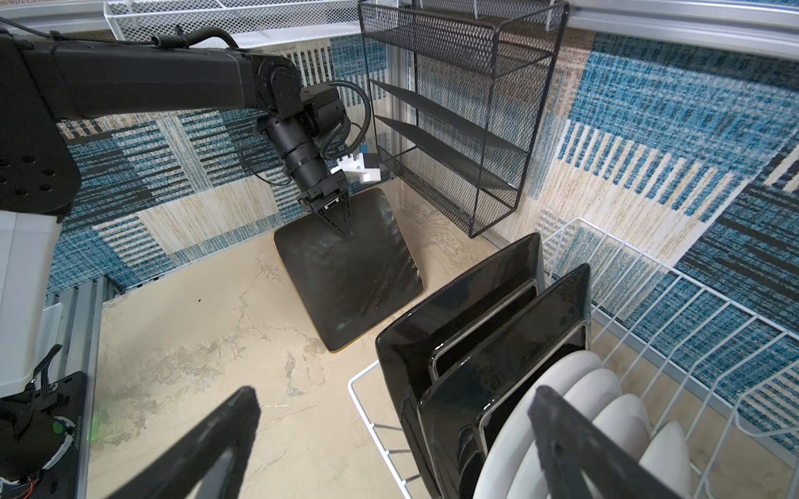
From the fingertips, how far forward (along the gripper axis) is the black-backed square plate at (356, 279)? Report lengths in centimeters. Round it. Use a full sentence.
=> Moving straight along its axis, the tool tip reaches the level of the black-backed square plate at (356, 279) after 34cm.
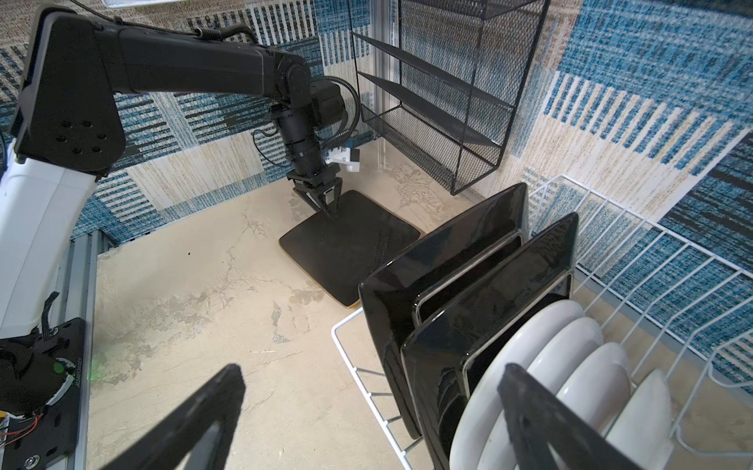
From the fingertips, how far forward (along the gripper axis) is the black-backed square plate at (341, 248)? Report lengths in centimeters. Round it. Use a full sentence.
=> Moving straight along its axis, the tool tip reaches the level of the black-backed square plate at (341, 248) after 37cm.
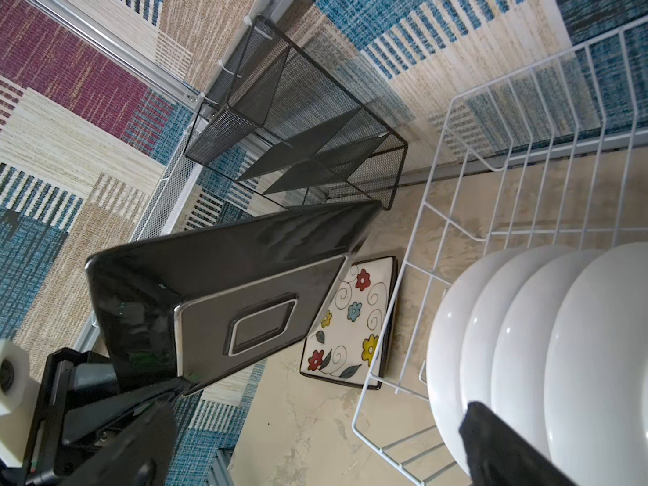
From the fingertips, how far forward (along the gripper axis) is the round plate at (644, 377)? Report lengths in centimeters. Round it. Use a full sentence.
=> Moving straight along its axis, the tool tip reaches the level of the round plate at (644, 377) after 6cm.
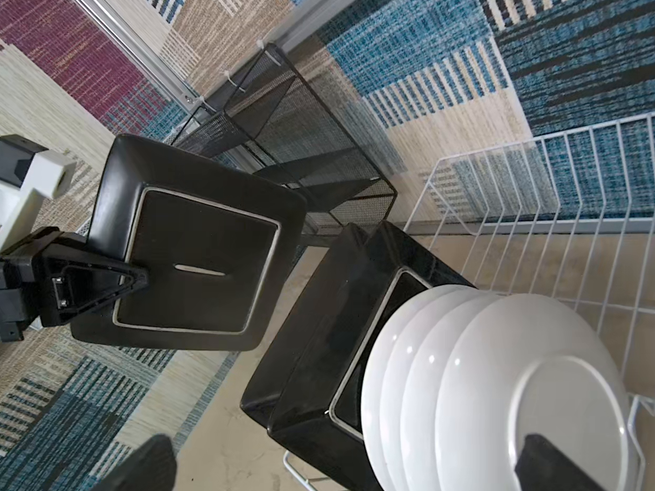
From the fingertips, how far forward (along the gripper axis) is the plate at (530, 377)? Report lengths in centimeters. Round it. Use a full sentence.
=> Moving straight along its axis, the tool tip reaches the level of the plate at (530, 377) after 13cm.
